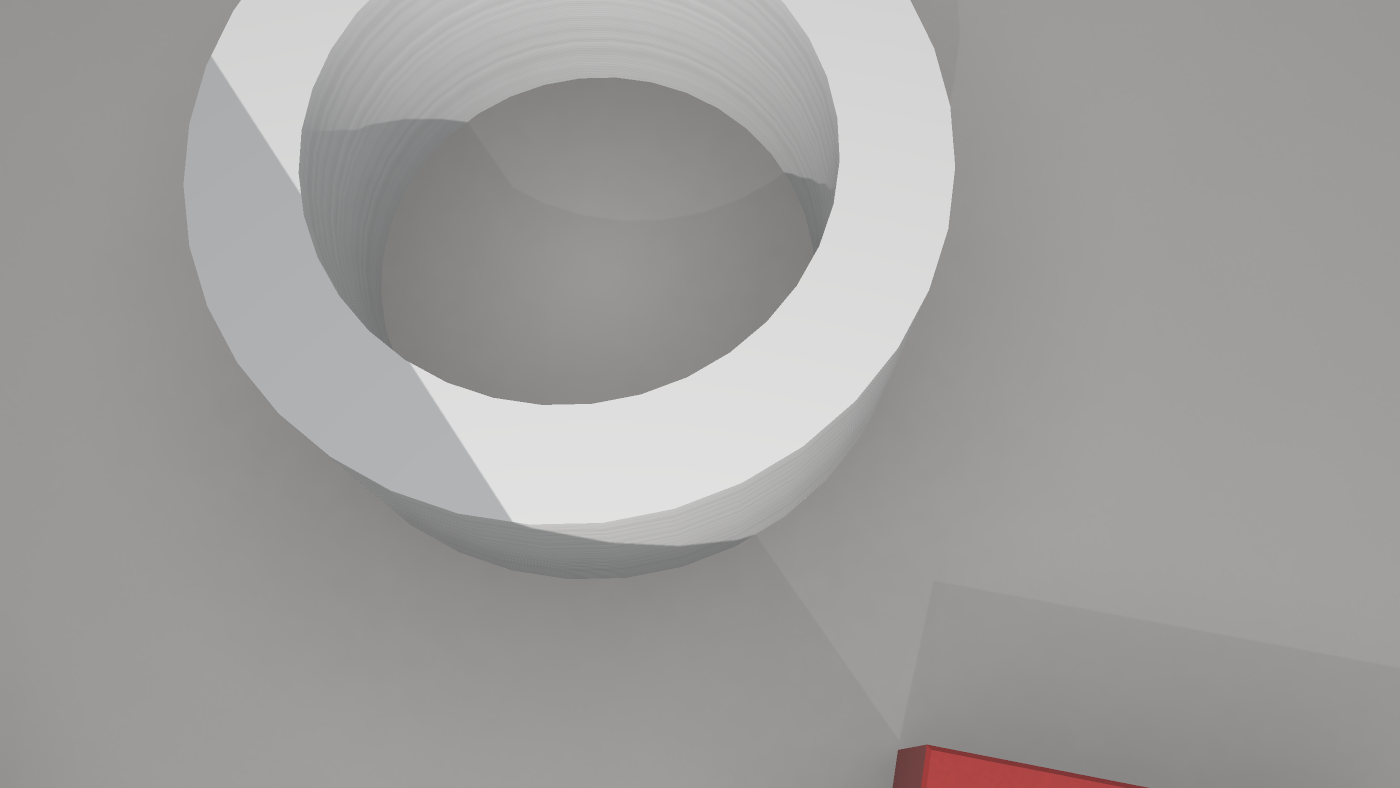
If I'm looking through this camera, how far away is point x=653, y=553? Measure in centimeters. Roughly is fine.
20 centimetres

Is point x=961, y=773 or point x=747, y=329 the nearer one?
Point x=961, y=773

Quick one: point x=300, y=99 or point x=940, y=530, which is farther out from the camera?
Point x=940, y=530

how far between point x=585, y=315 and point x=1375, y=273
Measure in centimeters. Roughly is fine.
14 centimetres

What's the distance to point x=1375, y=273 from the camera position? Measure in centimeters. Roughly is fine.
23 centimetres

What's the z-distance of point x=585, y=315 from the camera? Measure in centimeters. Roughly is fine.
23 centimetres

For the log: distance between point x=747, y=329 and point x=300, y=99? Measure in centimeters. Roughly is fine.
8 centimetres

